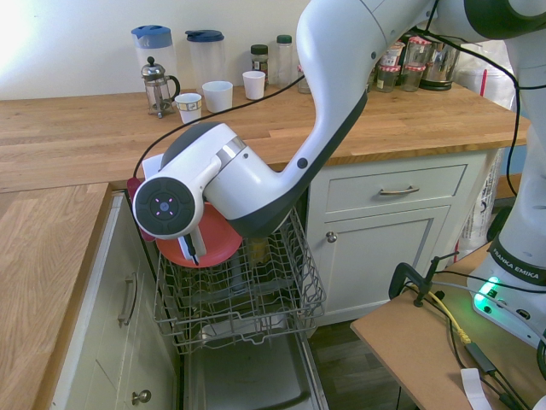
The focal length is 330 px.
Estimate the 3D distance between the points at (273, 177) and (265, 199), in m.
0.038
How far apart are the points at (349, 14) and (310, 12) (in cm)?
4.5
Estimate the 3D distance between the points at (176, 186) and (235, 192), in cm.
8.1
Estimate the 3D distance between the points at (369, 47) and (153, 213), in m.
0.308
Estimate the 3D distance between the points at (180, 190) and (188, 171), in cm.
2.9
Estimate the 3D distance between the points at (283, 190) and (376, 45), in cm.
20.1
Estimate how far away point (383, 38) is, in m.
0.368
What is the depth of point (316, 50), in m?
0.373
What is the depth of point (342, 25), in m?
0.357
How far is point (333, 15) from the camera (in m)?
0.357
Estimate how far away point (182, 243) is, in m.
0.562
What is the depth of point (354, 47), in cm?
36.5
